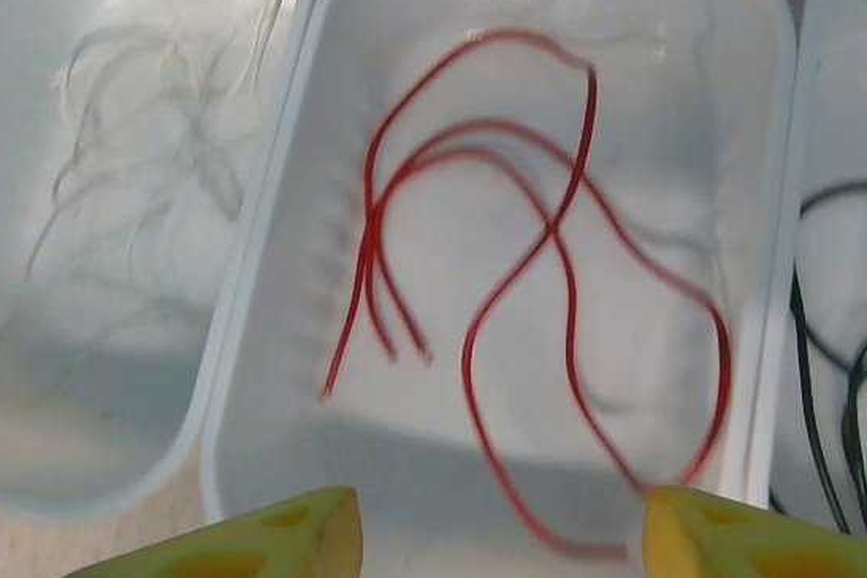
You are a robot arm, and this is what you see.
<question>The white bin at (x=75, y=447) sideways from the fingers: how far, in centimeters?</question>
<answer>18.3 to the left</answer>
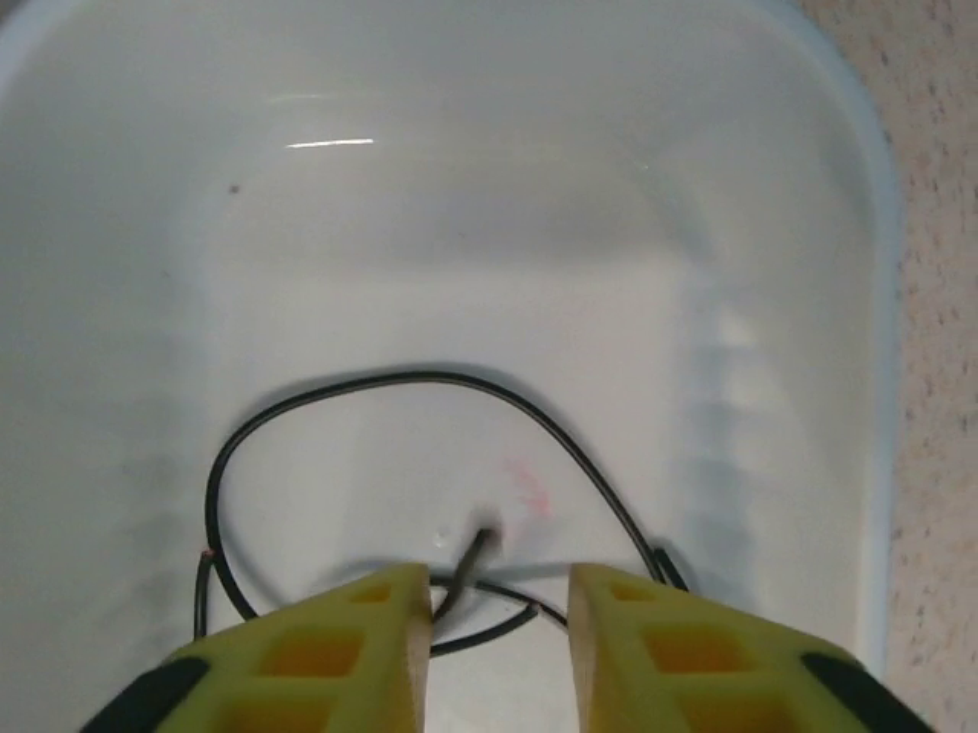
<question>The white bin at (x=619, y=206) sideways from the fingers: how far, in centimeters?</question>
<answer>3.3 to the right</answer>
